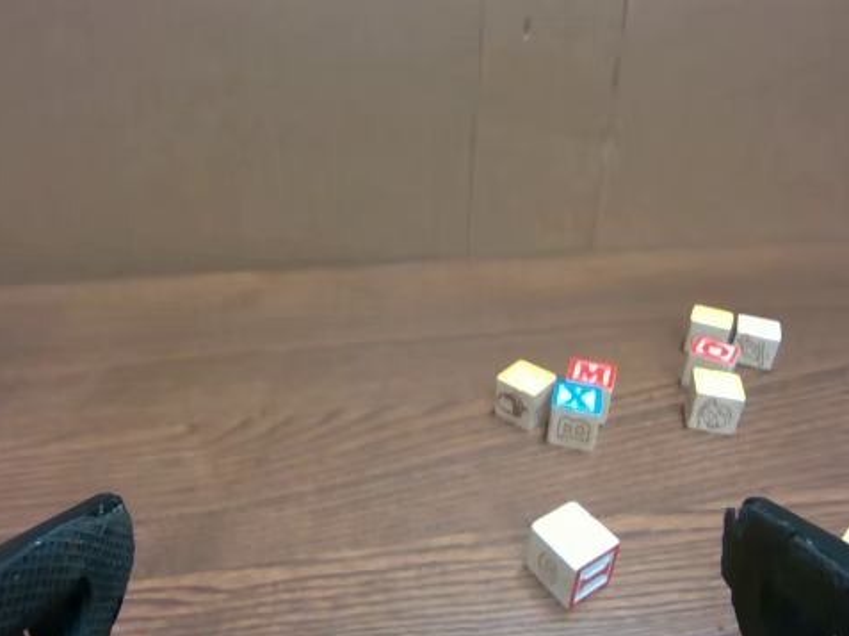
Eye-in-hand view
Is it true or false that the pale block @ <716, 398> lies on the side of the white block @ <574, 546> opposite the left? True.
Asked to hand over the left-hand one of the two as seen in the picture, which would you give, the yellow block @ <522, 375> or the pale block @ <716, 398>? The yellow block.
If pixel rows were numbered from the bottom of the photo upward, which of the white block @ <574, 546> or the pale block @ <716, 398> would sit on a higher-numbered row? The pale block.
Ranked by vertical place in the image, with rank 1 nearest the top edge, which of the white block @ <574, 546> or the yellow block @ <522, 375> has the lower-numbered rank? The yellow block.
